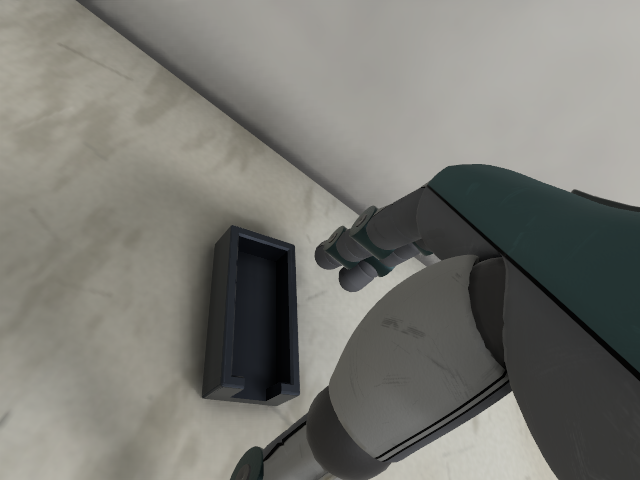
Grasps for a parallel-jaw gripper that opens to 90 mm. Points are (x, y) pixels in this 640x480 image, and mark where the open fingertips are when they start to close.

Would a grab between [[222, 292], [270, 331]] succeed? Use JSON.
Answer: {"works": false, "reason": "too_narrow"}

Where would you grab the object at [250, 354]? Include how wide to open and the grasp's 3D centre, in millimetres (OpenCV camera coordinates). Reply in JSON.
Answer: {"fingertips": [[186, 305], [300, 328]], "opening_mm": 59, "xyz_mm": [-34, 36, 206]}

